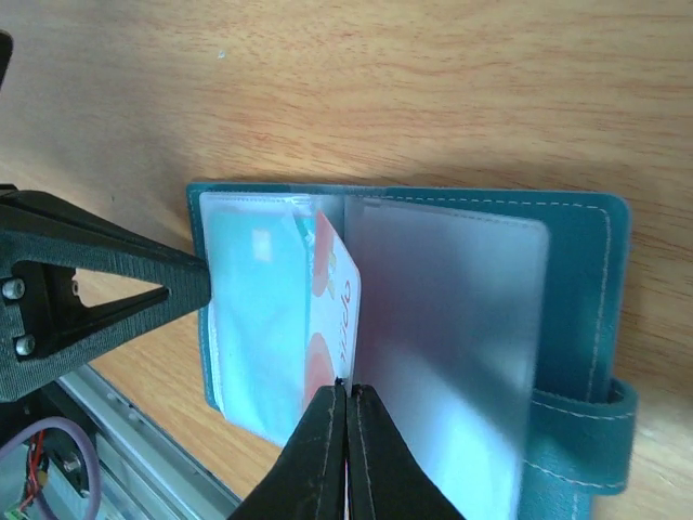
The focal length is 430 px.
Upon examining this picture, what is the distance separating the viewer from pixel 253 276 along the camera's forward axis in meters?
0.150

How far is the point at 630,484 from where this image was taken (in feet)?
0.338

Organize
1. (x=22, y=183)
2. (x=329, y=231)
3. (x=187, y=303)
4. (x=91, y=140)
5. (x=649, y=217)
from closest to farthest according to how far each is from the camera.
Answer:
(x=649, y=217) → (x=329, y=231) → (x=187, y=303) → (x=91, y=140) → (x=22, y=183)

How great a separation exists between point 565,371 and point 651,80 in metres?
0.064

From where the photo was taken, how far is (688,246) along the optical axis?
0.286ft

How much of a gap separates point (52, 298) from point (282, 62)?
4.96 inches

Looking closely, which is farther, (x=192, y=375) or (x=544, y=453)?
(x=192, y=375)

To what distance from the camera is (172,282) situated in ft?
0.525

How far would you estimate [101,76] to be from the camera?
210 millimetres

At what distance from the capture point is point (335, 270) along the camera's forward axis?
109mm

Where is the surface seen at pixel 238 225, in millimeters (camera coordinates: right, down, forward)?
(-37, -11, 151)

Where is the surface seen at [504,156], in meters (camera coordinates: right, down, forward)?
(0.040, -0.025, 0.105)

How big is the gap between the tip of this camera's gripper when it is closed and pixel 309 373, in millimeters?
44

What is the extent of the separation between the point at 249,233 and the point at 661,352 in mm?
120

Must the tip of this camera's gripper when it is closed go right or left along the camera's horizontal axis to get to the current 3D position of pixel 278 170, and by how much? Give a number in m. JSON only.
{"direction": "left", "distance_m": 0.024}

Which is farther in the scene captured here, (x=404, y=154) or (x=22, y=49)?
(x=22, y=49)

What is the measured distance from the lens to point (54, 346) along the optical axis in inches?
6.07

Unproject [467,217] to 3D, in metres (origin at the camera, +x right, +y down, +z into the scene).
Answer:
(0.028, -0.009, 0.096)

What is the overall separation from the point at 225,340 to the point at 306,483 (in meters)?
0.119

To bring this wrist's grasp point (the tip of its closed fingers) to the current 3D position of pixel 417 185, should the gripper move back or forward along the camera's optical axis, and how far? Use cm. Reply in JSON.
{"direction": "forward", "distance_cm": 2.6}

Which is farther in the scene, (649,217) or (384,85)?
(384,85)

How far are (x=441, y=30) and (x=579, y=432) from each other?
3.95 inches

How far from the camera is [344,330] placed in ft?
0.316

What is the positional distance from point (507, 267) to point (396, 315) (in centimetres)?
3.3

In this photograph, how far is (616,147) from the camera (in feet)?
0.300

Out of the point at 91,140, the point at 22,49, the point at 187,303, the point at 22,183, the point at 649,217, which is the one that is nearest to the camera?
the point at 649,217

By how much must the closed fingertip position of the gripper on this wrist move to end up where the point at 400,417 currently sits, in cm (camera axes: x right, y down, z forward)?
(1.5, 1.0, 2.1)
